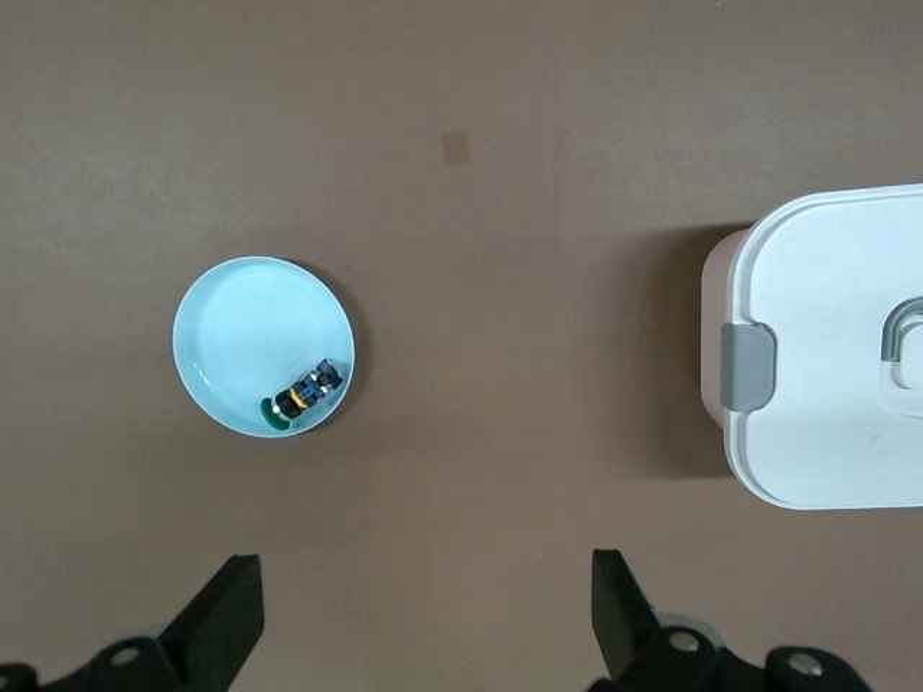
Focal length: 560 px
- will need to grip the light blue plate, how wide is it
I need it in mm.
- approx. 185 mm
